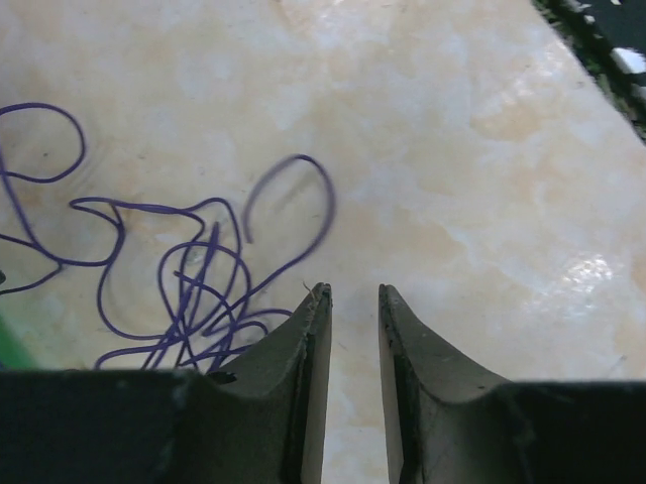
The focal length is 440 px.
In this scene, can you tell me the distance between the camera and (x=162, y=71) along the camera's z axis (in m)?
0.182

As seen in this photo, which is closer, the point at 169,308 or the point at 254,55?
the point at 254,55

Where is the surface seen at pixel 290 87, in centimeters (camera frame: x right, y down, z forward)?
(-1.2, -6.0, 17.0)

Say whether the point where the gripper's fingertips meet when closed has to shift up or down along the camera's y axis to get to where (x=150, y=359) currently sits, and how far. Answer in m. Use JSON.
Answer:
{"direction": "down", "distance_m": 0.038}

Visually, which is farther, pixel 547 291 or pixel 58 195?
pixel 58 195

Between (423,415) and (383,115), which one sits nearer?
(423,415)

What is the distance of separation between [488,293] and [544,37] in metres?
0.095

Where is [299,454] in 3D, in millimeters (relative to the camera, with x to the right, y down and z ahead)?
(-5, 43, 88)

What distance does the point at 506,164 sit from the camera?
0.156 m

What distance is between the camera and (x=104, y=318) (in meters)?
0.220

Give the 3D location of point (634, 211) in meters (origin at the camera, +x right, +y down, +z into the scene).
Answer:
(0.112, -0.011, 0.148)

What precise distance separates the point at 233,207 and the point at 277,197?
0.79 inches

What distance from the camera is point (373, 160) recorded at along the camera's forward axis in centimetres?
16.8

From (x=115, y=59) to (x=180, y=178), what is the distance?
0.179ft

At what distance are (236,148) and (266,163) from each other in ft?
0.046

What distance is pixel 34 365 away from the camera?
0.238m

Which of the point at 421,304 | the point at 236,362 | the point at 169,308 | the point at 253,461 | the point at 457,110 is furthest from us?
the point at 169,308

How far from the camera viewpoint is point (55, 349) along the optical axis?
0.765 ft

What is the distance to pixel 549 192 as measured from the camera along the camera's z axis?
0.507ft

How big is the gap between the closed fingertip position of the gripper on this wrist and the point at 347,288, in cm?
3.5

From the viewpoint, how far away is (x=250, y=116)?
17.7 centimetres

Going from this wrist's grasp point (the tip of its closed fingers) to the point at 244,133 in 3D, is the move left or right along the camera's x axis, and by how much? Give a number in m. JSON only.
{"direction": "left", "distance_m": 0.043}

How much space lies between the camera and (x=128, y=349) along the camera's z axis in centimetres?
22.1

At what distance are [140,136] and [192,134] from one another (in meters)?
0.024

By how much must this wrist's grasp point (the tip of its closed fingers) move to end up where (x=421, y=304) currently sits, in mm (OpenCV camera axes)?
(29, 6, 29)

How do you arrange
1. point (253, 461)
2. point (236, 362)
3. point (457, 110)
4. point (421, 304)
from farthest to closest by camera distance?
1. point (421, 304)
2. point (457, 110)
3. point (236, 362)
4. point (253, 461)

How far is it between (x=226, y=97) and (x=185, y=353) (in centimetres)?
12.0
